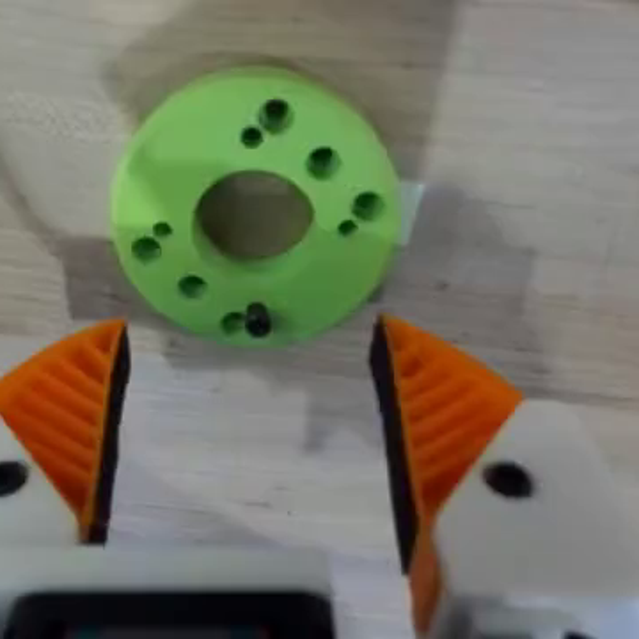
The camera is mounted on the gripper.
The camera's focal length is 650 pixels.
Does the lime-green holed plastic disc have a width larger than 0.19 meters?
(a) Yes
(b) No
(b)
